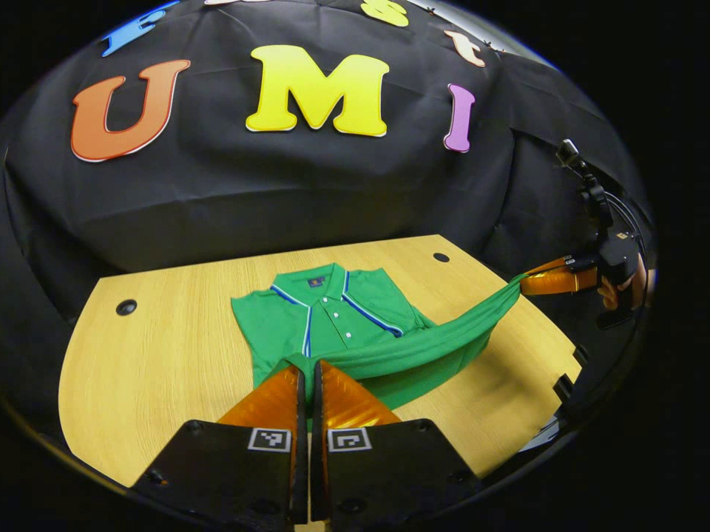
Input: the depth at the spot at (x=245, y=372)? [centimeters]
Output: 26.6
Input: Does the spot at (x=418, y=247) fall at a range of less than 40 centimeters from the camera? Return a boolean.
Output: False
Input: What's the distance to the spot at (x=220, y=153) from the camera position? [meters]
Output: 0.373
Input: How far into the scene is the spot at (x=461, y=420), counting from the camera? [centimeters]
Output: 23.6
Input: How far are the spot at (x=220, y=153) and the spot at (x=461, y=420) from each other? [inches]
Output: 26.4
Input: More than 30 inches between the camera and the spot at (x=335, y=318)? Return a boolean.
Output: False
